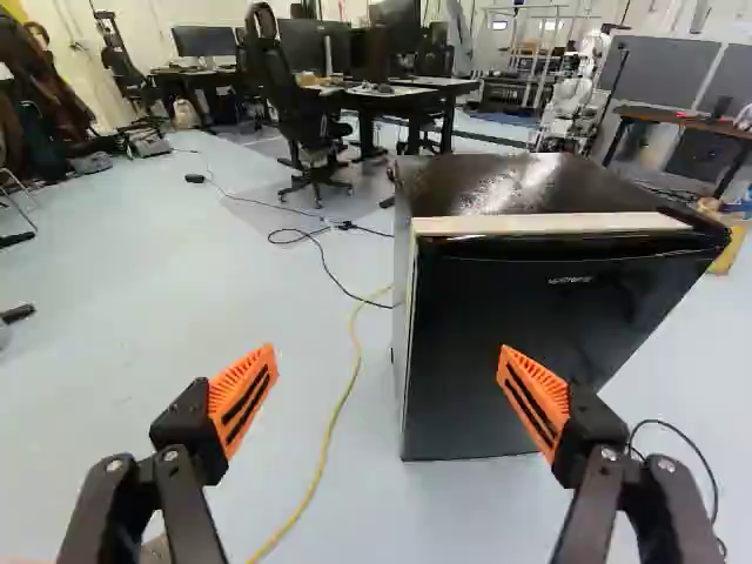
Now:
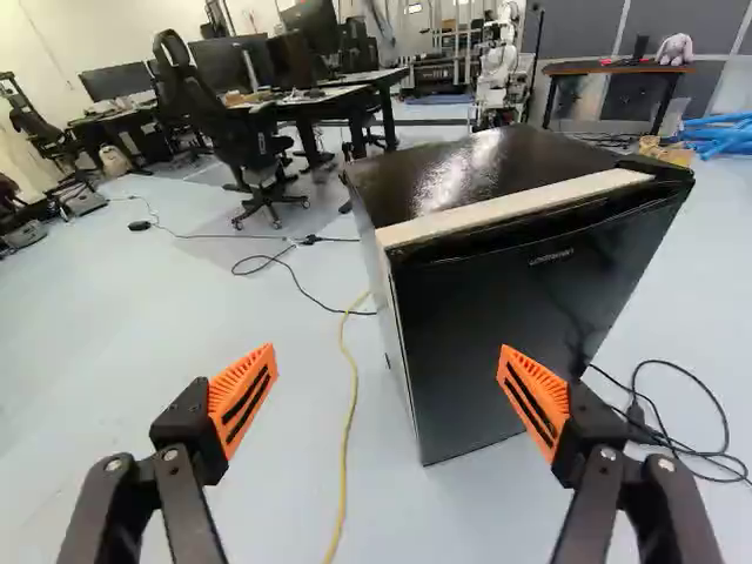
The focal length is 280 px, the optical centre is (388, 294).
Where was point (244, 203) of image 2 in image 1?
[293, 179]
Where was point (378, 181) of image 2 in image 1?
[427, 176]
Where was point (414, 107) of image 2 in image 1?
[476, 121]
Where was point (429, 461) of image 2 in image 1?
[409, 457]
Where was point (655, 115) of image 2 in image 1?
[721, 179]
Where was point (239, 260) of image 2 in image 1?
[276, 229]
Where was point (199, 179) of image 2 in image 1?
[257, 147]
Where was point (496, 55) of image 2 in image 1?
[570, 86]
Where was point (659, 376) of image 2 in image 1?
[659, 437]
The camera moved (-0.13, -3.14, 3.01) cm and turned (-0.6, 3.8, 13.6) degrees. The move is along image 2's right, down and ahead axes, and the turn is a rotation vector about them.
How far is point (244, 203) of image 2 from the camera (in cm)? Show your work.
Match in image 1: (293, 179)
Lens distortion: small
With the camera's turn undone = (293, 179) rotated by (0.6, -3.8, -13.6) degrees = (246, 201)
Disparity in x = 246 - 244 = 2 px, too small to triangulate
Estimated depth ≈ 247.0 cm
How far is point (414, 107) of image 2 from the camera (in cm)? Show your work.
Match in image 1: (476, 121)
Lens distortion: small
With the camera's turn undone = (476, 121) rotated by (0.6, -3.8, -13.6) degrees = (414, 106)
Disparity in y = 106 - 107 = -1 px, too small to triangulate
Estimated depth ≈ 537.3 cm
